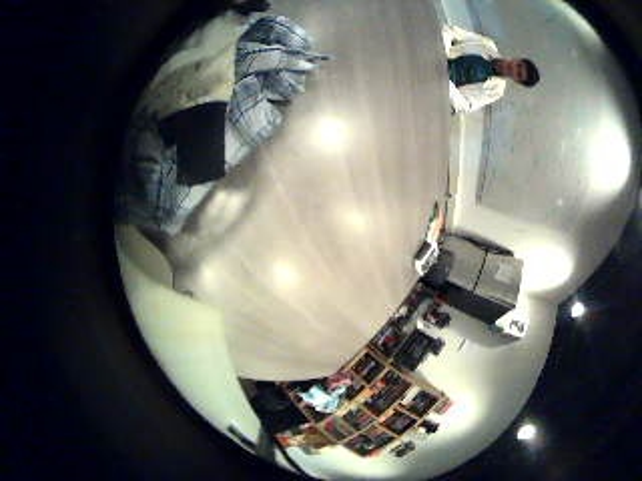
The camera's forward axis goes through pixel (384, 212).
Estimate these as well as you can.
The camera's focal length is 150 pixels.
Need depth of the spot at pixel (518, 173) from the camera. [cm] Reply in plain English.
About 120.8 centimetres from the camera.
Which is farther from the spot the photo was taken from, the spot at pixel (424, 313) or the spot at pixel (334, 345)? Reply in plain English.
The spot at pixel (424, 313) is further away.
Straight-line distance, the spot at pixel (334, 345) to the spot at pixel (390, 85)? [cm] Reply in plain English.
79.1 centimetres
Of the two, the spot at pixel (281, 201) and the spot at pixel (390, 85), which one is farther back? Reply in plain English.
The spot at pixel (390, 85).
